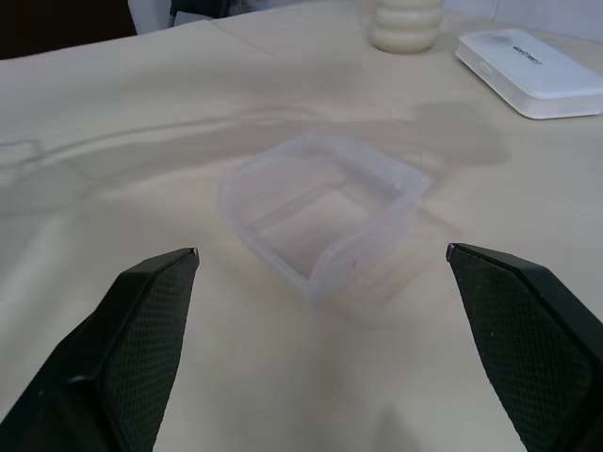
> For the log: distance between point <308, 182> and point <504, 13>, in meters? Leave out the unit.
0.572
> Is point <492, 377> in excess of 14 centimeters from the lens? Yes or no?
no
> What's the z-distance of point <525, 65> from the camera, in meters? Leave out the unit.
0.409
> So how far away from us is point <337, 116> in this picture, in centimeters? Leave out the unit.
38.8
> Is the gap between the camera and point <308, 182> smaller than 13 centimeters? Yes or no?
no
